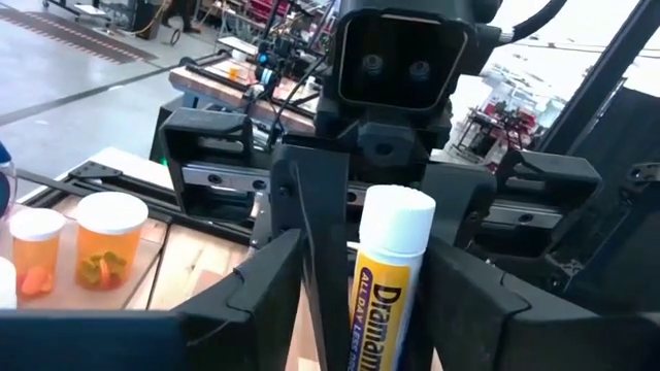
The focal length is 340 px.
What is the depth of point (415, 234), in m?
0.087
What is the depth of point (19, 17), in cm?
391.4
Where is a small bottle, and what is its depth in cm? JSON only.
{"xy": [399, 209], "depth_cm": 8.4}
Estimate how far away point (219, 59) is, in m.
2.050
